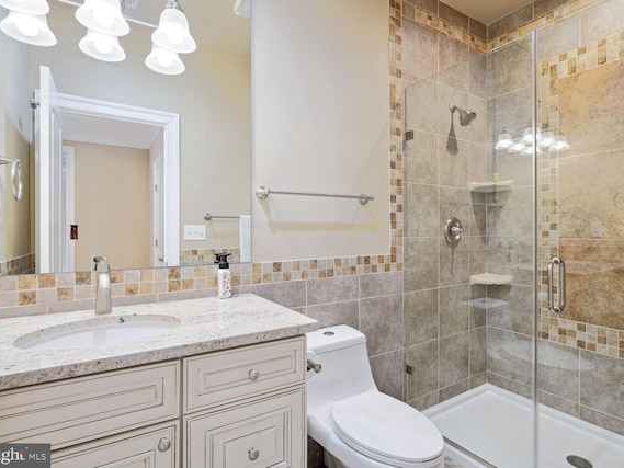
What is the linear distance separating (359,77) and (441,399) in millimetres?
1912

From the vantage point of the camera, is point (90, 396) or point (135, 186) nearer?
point (90, 396)

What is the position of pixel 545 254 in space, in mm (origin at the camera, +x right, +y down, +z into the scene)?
(1362, 121, 2000)

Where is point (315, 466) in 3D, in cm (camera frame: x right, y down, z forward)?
(2, 111, 168)

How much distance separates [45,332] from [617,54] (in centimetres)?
277

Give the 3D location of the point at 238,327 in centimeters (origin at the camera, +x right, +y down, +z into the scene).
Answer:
(-21, 26, 101)

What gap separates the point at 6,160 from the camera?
117 centimetres

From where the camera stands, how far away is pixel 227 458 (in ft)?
3.11

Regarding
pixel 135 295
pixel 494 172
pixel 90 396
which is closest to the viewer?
pixel 90 396

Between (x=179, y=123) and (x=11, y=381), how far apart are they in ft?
3.42

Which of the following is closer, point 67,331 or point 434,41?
point 67,331

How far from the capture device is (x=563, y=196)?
1981 mm

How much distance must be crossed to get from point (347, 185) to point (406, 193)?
1.37ft

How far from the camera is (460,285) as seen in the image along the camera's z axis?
2.10 metres

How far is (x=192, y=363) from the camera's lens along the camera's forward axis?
0.89m

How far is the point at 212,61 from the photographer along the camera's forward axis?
1.49 metres

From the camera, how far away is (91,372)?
0.78 m

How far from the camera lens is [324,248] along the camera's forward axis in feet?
5.73

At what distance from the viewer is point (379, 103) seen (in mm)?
1928

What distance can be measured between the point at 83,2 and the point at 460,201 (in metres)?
1.94

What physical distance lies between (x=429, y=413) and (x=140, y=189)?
193 cm

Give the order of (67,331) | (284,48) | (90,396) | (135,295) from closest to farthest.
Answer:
(90,396), (67,331), (135,295), (284,48)

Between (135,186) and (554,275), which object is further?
(554,275)
